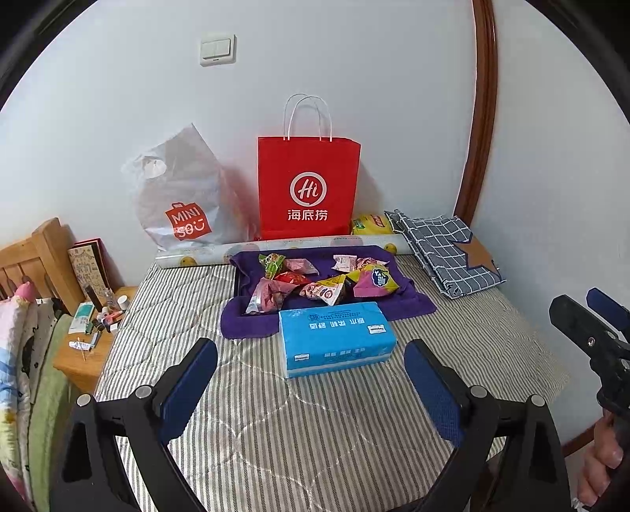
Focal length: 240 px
Pixel 189,275 is it farther from camera than pixel 289,456? Yes or no?
=> yes
Which one is less deep in the scene, pixel 265,263 or pixel 274,400?
=> pixel 274,400
checking depth order, pixel 450,226 or pixel 501,313 nearer the camera?
=> pixel 501,313
